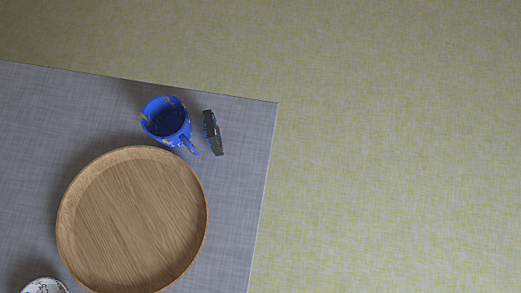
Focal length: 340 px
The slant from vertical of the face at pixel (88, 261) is 88°.
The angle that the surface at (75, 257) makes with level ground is 24°.
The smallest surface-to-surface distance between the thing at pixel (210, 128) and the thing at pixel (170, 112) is 1 inch.
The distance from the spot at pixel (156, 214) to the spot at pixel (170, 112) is 7 inches.
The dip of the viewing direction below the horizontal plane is 75°.
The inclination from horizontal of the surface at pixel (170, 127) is 0°.
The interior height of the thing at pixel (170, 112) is 3 inches.
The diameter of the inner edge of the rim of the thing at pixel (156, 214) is 9 inches.
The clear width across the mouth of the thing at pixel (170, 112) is 3 inches.
